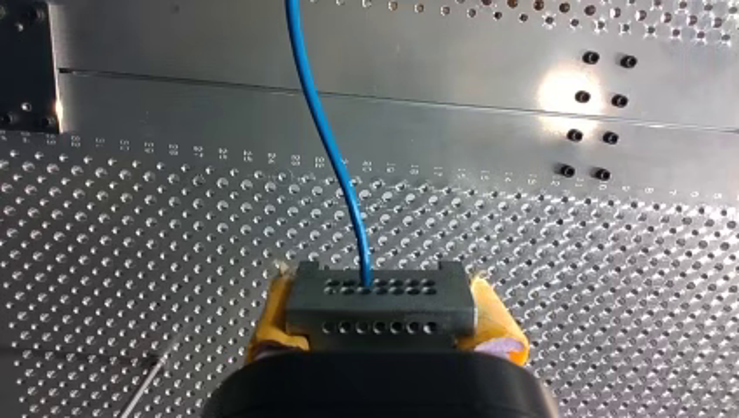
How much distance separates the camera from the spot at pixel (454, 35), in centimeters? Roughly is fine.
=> 41 centimeters
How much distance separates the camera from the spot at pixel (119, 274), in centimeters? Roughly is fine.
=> 47 centimeters
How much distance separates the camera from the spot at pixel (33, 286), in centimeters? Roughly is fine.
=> 47 centimeters
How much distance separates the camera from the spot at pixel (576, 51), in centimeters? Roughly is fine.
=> 41 centimeters
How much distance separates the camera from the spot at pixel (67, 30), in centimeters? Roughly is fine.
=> 40 centimeters
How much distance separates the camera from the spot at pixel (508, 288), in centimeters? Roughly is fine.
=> 47 centimeters
